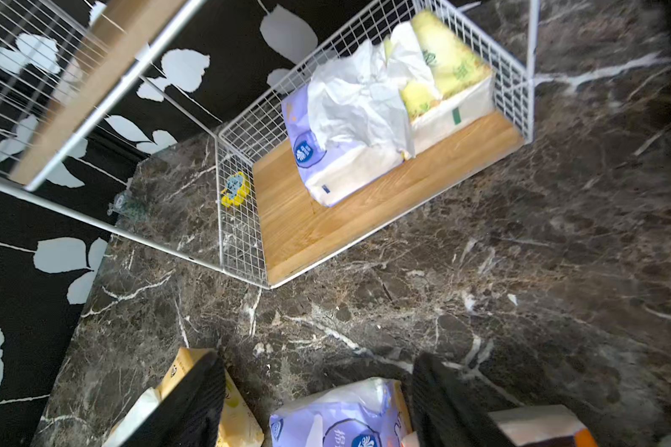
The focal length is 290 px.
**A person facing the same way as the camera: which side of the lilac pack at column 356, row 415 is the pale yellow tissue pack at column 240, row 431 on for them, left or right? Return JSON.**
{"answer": "left"}

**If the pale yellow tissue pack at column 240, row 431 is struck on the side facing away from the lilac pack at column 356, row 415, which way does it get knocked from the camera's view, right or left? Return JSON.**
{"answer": "right"}

